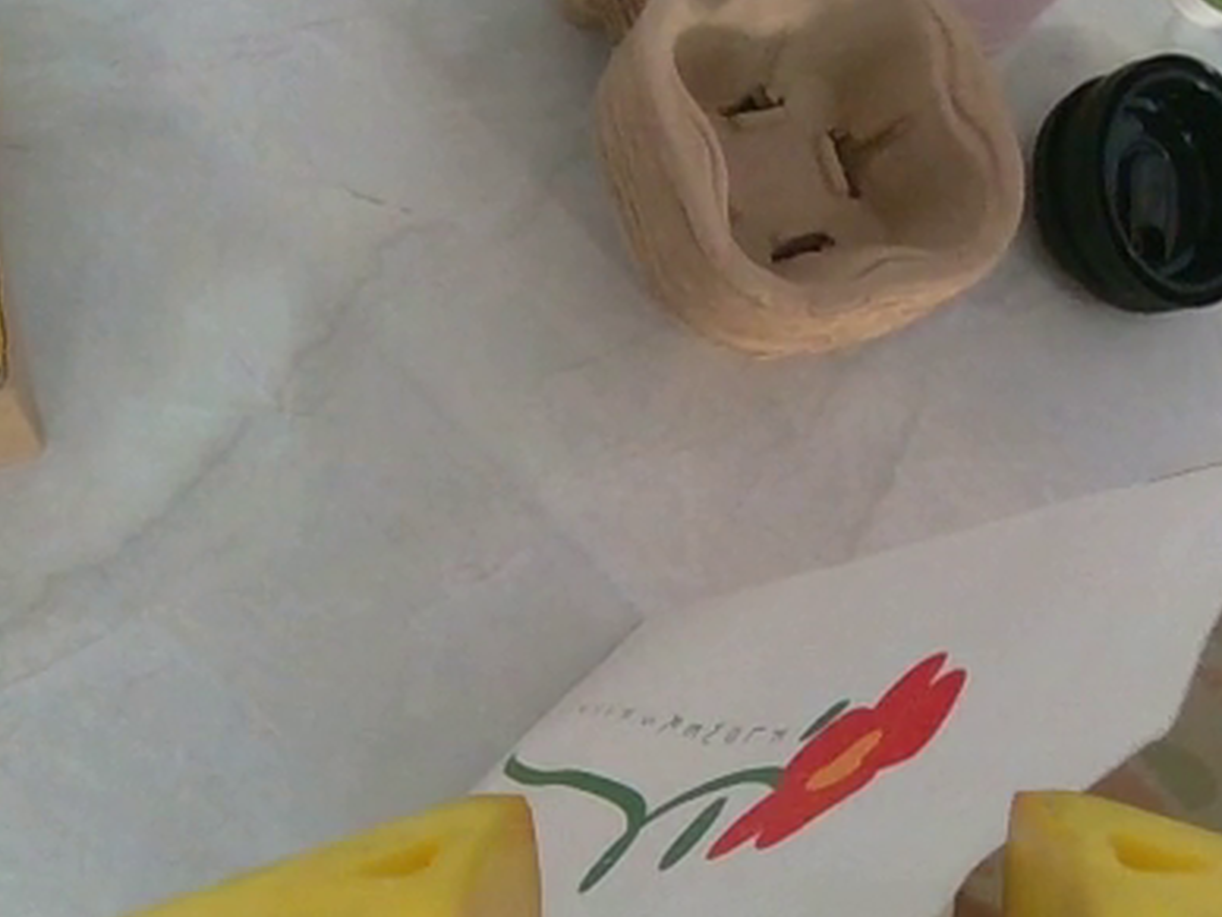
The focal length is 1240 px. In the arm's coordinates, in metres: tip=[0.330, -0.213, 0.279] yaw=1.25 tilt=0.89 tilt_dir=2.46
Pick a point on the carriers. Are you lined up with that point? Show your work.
Carriers: at (779, 105)
Going straight down, the gripper lands at: (355, 857)
Offset right in the picture ≈ 0.096 m
Offset up in the picture ≈ 0.215 m
Picture right, in the arm's axes = (cos(yaw), sin(yaw)) = (cos(1.25), sin(1.25)) = (0.315, 0.949)
Picture up, in the arm's axes = (-sin(yaw), cos(yaw)) = (-0.949, 0.315)
Move = offset right · picture right + offset up · picture up = 0.096 · (0.315, 0.949) + 0.215 · (-0.949, 0.315) = (-0.174, 0.159) m
New position = tip + move = (0.330, -0.213) + (-0.174, 0.159) = (0.156, -0.054) m
Distance to move = √((-0.174)² + 0.159²) = 0.236 m
Lined up (within 0.02 m)? 0.236 ≥ 0.02, so no
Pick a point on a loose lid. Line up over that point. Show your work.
Loose lid: at (1151, 184)
Going straight down, the gripper lands at: (355, 857)
Offset right in the picture ≈ 0.252 m
Offset up in the picture ≈ 0.231 m
Picture right, in the arm's axes = (cos(yaw), sin(yaw)) = (cos(1.25), sin(1.25)) = (0.315, 0.949)
Picture up, in the arm's axes = (-sin(yaw), cos(yaw)) = (-0.949, 0.315)
Move = offset right · picture right + offset up · picture up = 0.252 · (0.315, 0.949) + 0.231 · (-0.949, 0.315) = (-0.140, 0.312) m
New position = tip + move = (0.330, -0.213) + (-0.140, 0.312) = (0.190, 0.099) m
Distance to move = √((-0.140)² + 0.312²) = 0.342 m
Lined up before the move (within 0.02 m)? 0.342 ≥ 0.02, so no
